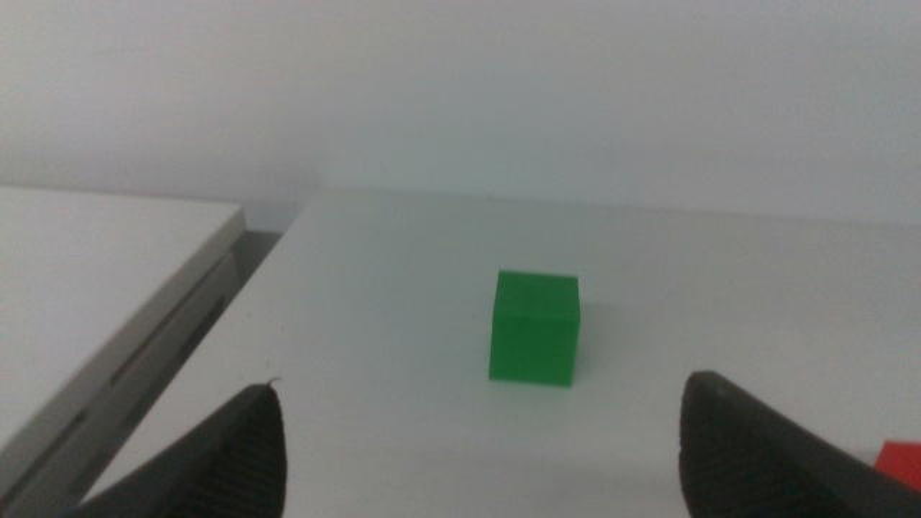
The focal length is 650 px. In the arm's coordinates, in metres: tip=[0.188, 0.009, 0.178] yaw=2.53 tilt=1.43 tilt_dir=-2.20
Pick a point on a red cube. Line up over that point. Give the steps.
Red cube: pixel (901, 461)
Where the gripper would land: below the image
Error right in the image: about 0.188 m
Error up in the image: about 0.101 m
Image right, in the arm's axes = (cos(yaw), sin(yaw)) = (cos(2.53), sin(2.53)) = (-0.819, 0.574)
Image up, in the arm's axes = (-sin(yaw), cos(yaw)) = (-0.574, -0.819)
Move = error right * image right + error up * image up = 0.188 * (-0.819, 0.574) + 0.101 * (-0.574, -0.819) = (-0.212, 0.025) m
New position = tip + move = (0.188, 0.009) + (-0.212, 0.025) = (-0.024, 0.034) m
Distance to move = sqrt((-0.212)^2 + 0.025^2) = 0.213 m
Already lined up (within 0.02 m)? 0.213 >= 0.02, so no
